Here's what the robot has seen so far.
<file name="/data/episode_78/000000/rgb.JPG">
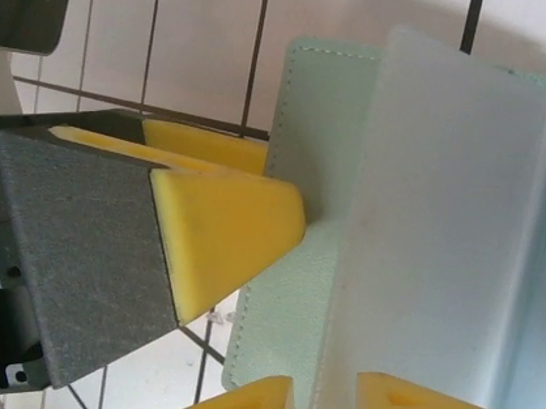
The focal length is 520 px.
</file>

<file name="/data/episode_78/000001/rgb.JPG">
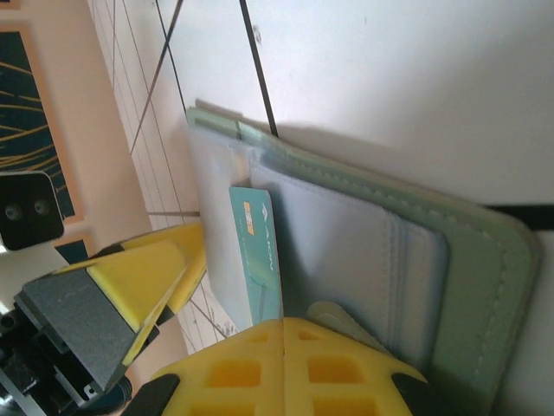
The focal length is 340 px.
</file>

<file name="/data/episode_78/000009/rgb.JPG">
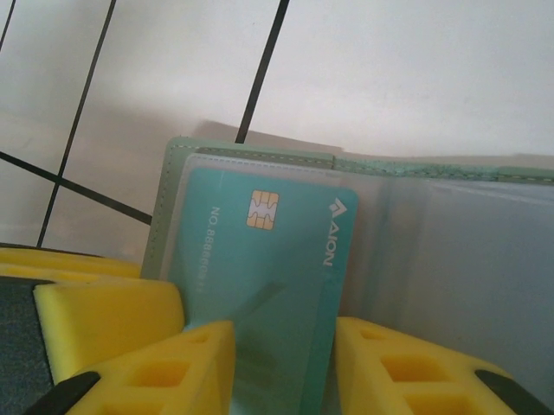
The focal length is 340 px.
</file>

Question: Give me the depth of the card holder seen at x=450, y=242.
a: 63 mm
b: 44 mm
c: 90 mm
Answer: c

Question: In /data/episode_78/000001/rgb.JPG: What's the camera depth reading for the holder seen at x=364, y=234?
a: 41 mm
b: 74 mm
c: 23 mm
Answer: b

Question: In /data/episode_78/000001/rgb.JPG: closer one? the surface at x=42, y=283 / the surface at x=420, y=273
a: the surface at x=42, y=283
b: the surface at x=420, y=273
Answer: b

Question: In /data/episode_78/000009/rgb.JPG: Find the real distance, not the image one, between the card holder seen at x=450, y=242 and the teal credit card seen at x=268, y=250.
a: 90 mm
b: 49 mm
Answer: b

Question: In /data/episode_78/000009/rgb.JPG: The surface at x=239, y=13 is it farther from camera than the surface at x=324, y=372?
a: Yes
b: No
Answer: a

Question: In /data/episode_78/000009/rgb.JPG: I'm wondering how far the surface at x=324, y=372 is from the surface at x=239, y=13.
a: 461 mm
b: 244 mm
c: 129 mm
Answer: c

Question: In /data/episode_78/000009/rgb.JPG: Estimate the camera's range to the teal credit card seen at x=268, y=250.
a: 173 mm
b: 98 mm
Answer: b

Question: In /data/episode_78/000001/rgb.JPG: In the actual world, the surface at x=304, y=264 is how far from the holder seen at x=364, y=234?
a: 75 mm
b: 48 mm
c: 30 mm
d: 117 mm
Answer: c

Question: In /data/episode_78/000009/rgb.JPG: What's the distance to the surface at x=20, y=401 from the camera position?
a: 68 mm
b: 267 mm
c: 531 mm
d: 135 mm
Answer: a

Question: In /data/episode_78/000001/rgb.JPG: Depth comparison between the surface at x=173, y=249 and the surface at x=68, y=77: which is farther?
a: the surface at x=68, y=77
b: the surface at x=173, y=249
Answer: a

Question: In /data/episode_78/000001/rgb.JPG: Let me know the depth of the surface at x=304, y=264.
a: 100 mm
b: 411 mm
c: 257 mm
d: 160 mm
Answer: a

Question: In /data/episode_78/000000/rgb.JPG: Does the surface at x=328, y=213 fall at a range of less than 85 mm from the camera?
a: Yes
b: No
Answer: b

